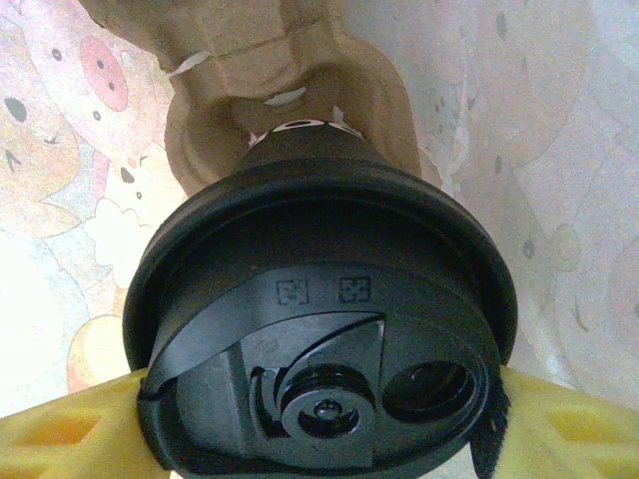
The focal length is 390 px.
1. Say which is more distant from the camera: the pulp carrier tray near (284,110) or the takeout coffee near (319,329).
pulp carrier tray
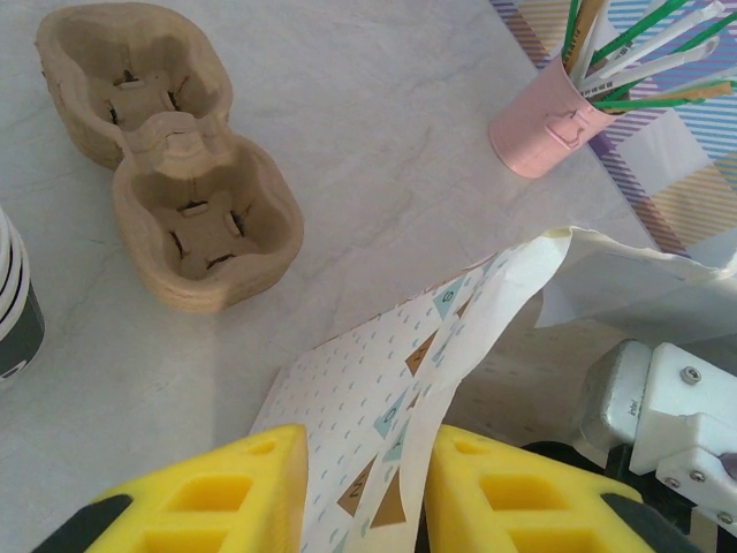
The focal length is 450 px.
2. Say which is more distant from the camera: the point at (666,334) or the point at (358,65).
point at (358,65)
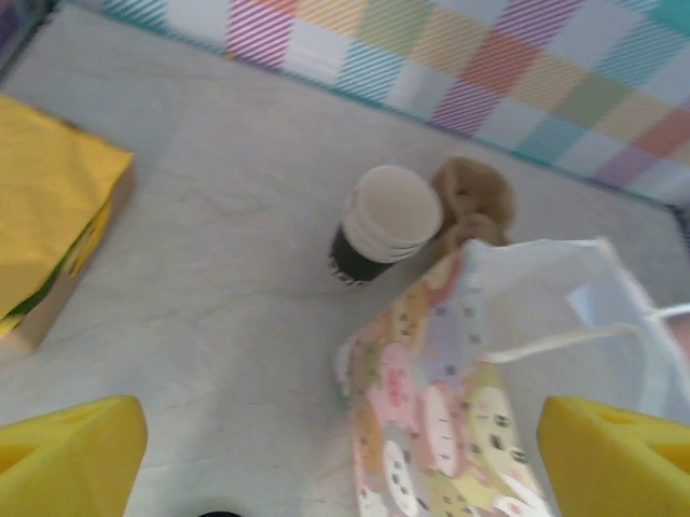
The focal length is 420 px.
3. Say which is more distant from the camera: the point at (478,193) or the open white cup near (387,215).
point at (478,193)
